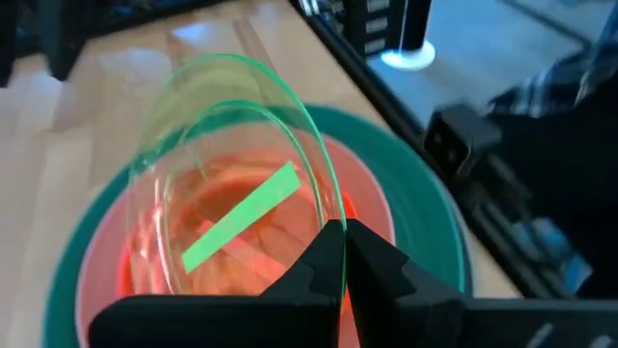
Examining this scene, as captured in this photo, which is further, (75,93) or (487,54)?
(487,54)

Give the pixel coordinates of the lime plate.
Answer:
(241,217)

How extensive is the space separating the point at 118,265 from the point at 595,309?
0.233 metres

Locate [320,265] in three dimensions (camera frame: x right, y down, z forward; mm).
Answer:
(2, 20, 70)

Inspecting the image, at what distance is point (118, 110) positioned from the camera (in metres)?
0.355

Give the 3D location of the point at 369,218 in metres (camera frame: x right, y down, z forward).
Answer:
(0.036, 0.026, 0.195)

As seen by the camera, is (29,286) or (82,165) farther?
(82,165)

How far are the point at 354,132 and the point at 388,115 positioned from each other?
0.234 ft

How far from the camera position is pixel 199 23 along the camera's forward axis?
46.2 centimetres

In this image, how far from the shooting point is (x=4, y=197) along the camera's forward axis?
11.43 inches

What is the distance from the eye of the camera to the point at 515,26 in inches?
65.72

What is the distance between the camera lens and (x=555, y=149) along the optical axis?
27.0 cm

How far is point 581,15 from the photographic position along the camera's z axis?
166.7 centimetres

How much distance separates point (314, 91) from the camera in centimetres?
34.5

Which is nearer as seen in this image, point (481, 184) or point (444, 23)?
point (481, 184)

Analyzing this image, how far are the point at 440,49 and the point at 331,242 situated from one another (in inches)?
69.94

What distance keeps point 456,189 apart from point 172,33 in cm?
43.9

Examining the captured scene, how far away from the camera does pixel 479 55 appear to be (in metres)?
1.539
